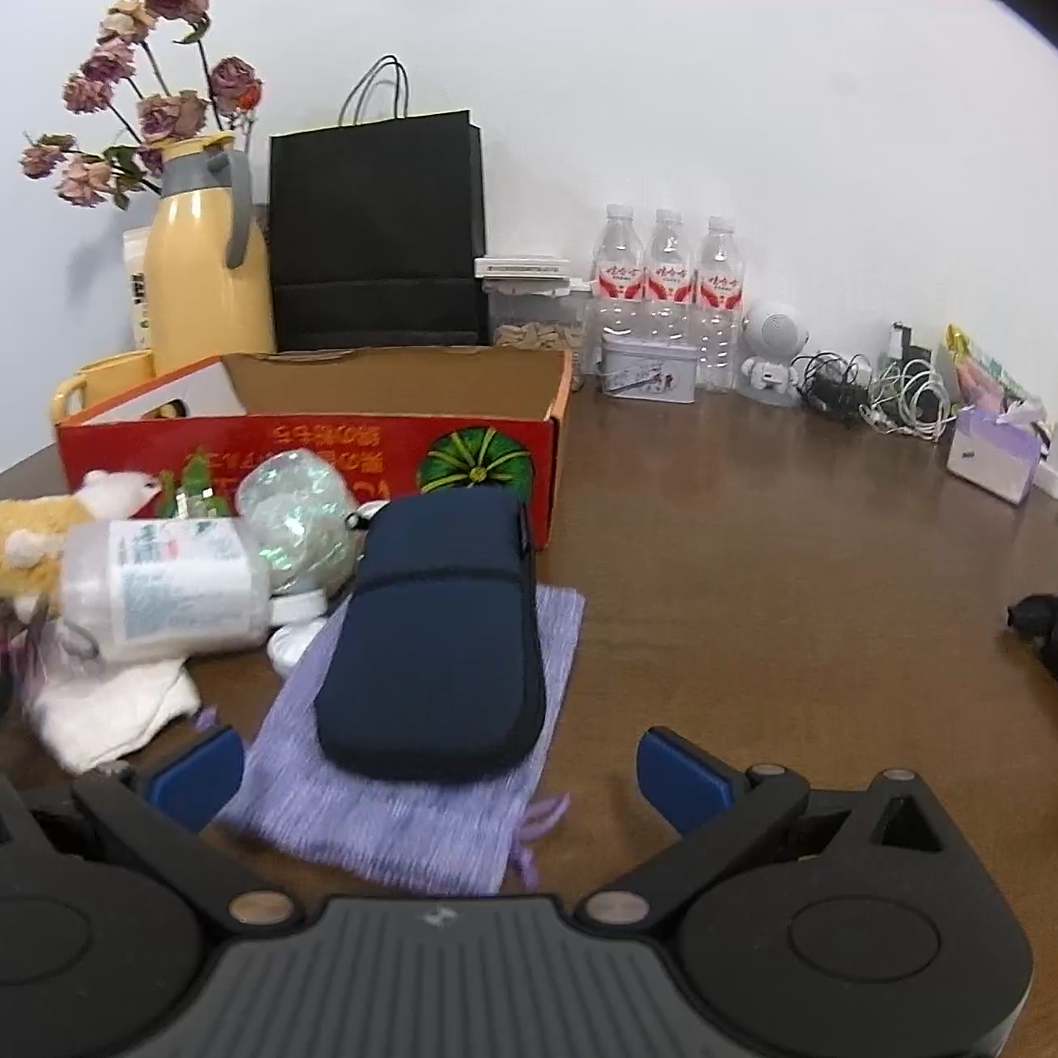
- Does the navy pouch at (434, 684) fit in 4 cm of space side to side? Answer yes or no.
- no
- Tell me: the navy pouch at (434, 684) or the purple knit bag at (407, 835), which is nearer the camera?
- the purple knit bag
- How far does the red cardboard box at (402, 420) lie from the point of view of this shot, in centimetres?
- 28.9 cm
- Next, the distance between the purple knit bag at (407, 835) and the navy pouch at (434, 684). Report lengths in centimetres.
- 4.7 cm
